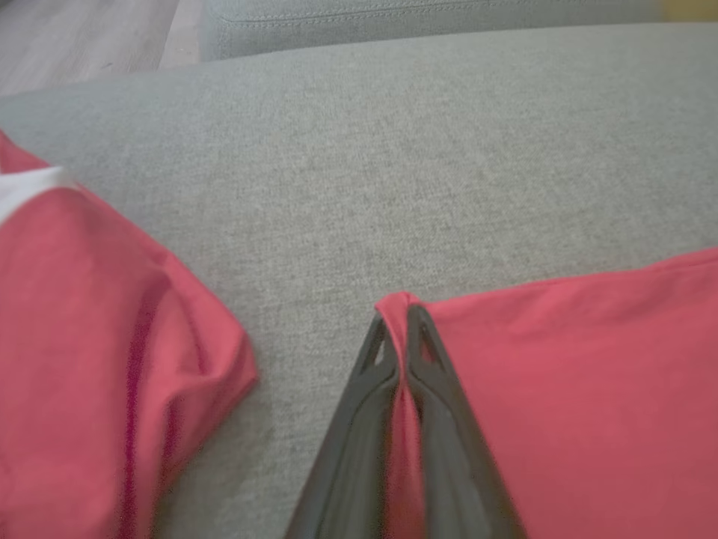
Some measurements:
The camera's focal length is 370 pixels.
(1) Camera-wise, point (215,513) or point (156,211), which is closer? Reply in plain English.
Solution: Point (215,513).
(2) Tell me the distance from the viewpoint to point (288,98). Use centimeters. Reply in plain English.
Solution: Around 19.3 centimetres.
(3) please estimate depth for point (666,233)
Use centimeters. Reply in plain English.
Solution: Its depth is about 11.4 centimetres.
